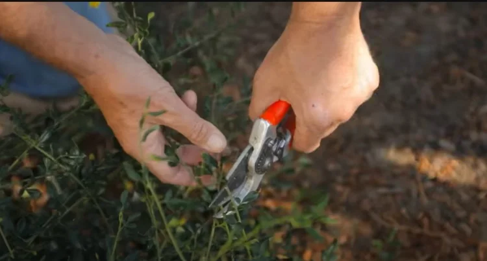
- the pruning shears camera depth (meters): 0.73
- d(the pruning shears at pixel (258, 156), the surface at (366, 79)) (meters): 0.11
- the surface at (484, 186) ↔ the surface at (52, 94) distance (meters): 0.48
